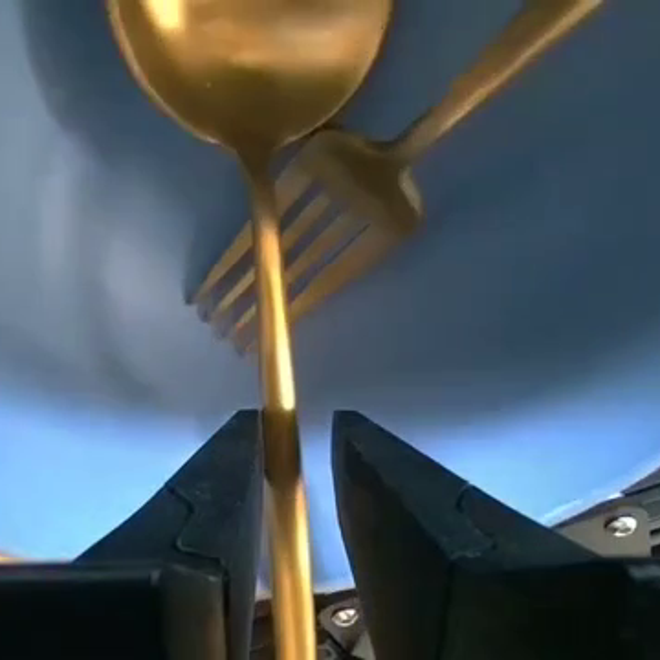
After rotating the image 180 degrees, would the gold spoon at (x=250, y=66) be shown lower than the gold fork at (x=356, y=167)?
yes
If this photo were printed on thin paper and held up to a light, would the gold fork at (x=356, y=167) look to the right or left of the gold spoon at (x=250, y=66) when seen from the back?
left
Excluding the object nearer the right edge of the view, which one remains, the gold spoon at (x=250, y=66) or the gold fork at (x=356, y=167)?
the gold spoon
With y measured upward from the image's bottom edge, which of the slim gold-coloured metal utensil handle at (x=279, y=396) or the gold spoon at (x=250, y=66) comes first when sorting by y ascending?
the slim gold-coloured metal utensil handle
